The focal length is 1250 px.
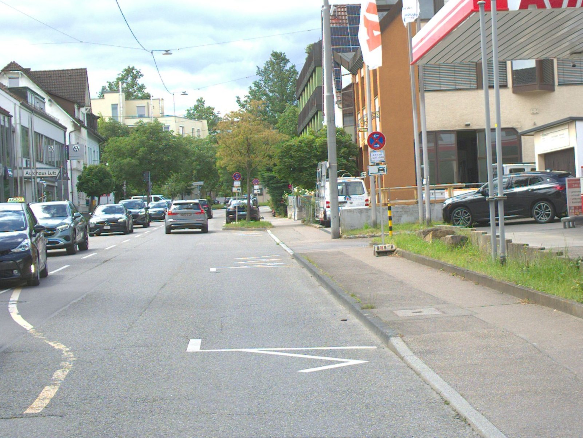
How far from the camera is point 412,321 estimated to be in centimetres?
1415

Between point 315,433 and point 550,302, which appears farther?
point 550,302

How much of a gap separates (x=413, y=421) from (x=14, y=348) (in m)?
6.07

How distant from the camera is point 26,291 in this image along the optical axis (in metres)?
21.8

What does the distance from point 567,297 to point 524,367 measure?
152 inches

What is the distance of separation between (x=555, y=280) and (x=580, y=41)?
11.5m

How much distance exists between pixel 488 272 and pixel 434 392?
354 inches

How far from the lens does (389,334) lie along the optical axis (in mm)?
13321

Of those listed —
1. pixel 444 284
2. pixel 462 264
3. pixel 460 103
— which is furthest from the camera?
pixel 460 103

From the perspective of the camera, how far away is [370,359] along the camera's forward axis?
39.3 ft

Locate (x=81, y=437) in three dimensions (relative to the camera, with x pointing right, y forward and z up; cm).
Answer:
(-138, 822, -143)

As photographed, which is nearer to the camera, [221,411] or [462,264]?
[221,411]

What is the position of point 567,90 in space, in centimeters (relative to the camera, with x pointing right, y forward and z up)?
(1132, 5103, 522)

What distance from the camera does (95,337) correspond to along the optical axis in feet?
46.8

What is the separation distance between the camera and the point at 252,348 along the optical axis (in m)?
12.9

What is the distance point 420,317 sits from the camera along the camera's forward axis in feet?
47.7

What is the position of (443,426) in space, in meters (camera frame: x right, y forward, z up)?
(1.04, 8.56, -1.41)

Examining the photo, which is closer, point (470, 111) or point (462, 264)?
point (462, 264)

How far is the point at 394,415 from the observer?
8.91 metres

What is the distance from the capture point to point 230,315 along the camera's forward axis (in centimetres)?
1685

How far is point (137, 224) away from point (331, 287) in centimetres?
3696

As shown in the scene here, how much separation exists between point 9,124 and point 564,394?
61.6 metres

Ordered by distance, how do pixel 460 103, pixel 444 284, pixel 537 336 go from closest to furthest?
1. pixel 537 336
2. pixel 444 284
3. pixel 460 103
